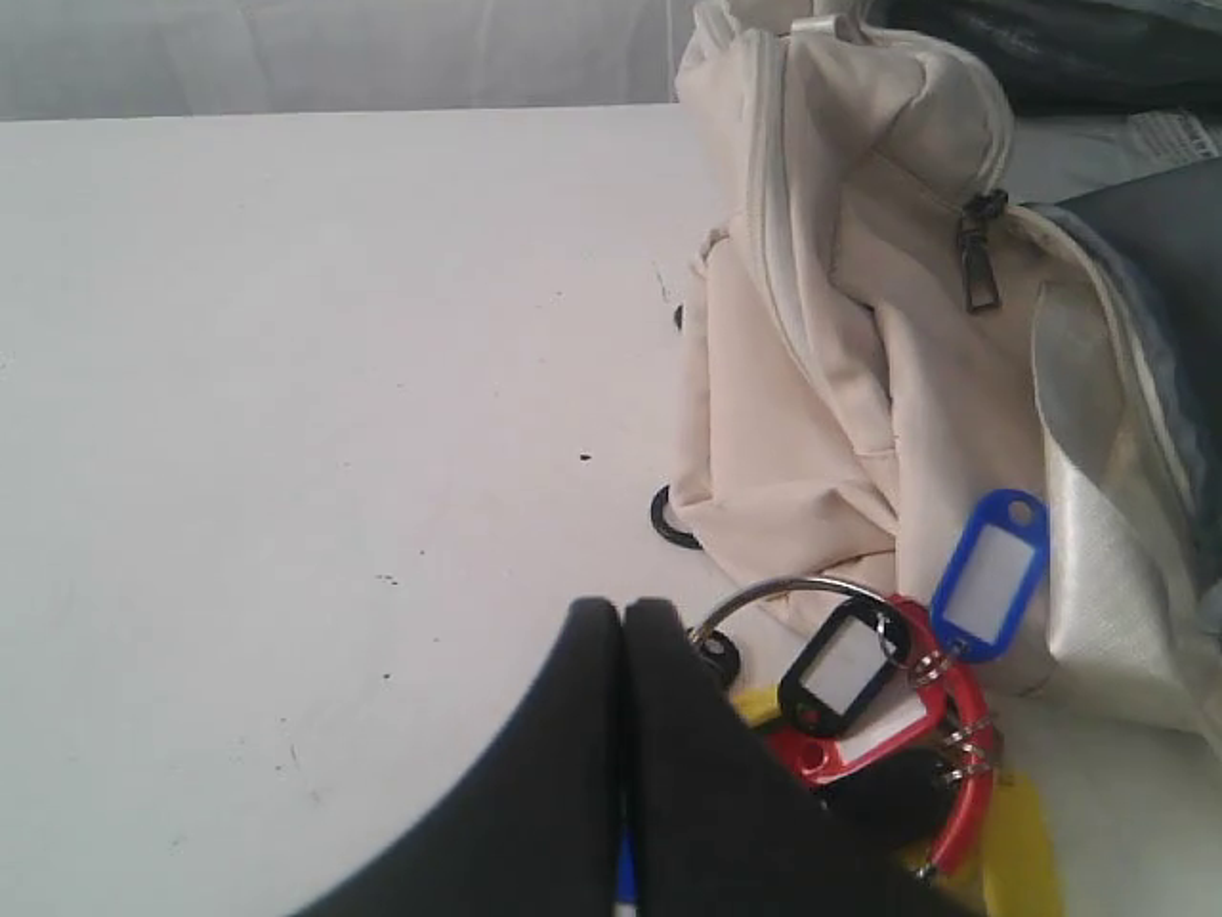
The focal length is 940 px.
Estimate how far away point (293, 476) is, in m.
0.360
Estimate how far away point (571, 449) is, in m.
0.376
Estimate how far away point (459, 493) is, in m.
0.353
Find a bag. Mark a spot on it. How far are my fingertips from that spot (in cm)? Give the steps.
Where the fingertips would meet: pixel (620, 666), depth ≈ 12.0 cm
Bag: pixel (863, 396), depth ≈ 26.8 cm
Ahead = object depth - fingertip depth = 26.8 - 12.0 = 14.8 cm
Right of the fingertips ≈ 7.1 cm
Down from the fingertips ≈ -3.7 cm
Distance = √(ahead² + right² + down²) = √(14.8² + 7.1² + (-3.7)²) = 16.8 cm
